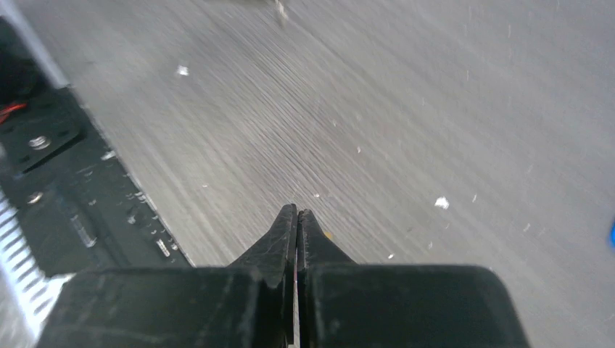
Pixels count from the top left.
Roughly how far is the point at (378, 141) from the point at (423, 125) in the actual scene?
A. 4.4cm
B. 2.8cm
A

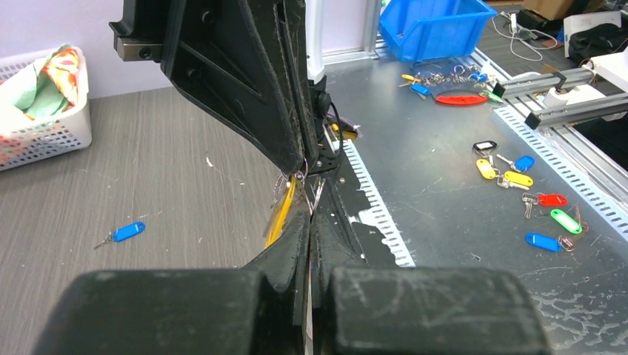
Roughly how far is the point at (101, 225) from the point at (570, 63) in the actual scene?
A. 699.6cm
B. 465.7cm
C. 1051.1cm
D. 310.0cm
D

